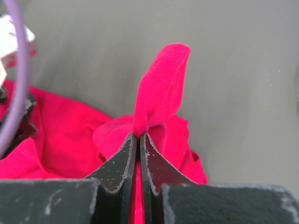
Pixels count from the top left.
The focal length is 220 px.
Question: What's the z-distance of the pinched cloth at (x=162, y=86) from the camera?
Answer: 15.2 centimeters

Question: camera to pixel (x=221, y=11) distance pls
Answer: 39.1 centimeters

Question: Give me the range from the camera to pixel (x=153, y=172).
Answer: 8.4 centimeters

